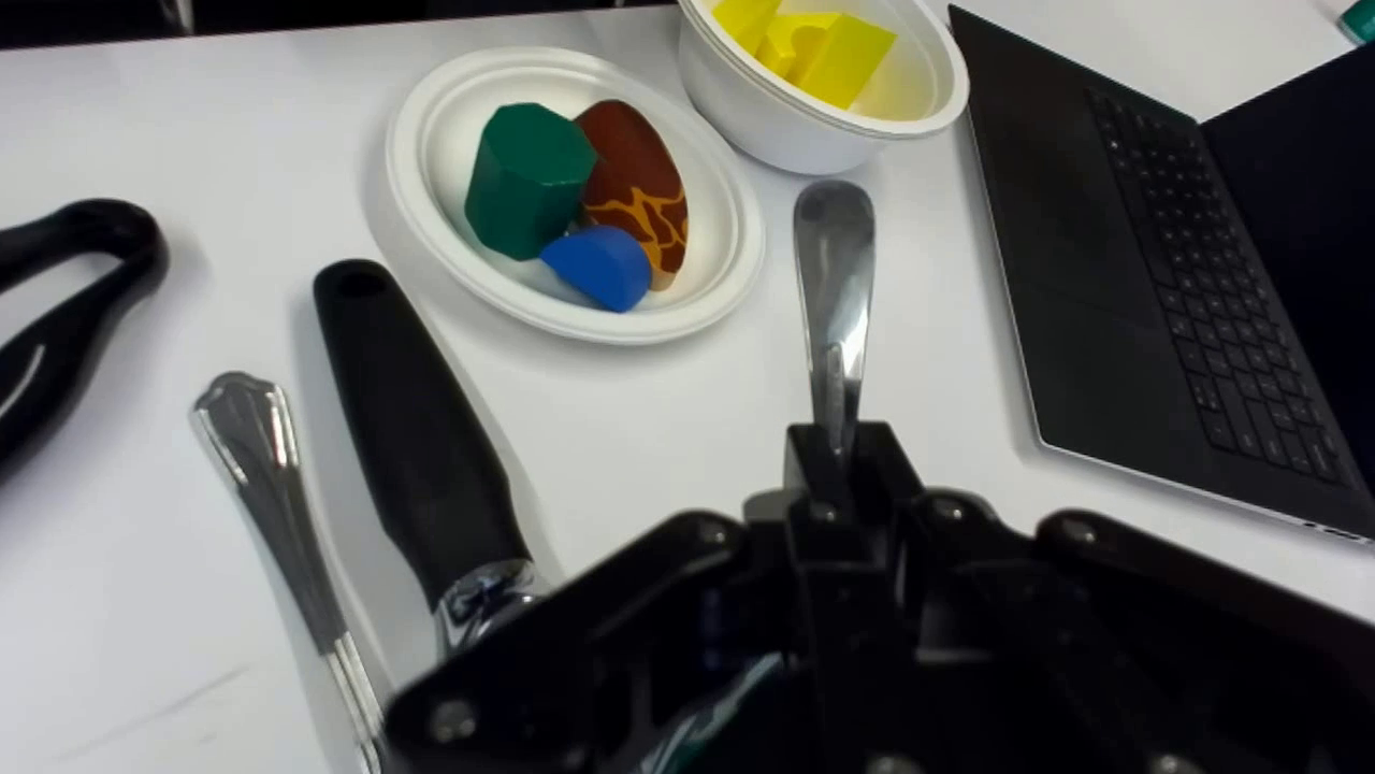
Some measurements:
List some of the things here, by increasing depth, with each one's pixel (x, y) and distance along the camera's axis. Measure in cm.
black tongs: [46, 367], 19.9 cm
black handled utensil: [438, 485], 21.4 cm
green block: [533, 165], 26.8 cm
blue block: [607, 263], 28.0 cm
white plate: [430, 149], 29.7 cm
brown toy food: [635, 186], 32.4 cm
yellow block: [835, 70], 38.2 cm
yellow block: [789, 38], 38.7 cm
white bowl: [921, 86], 39.3 cm
black laptop: [1192, 302], 46.3 cm

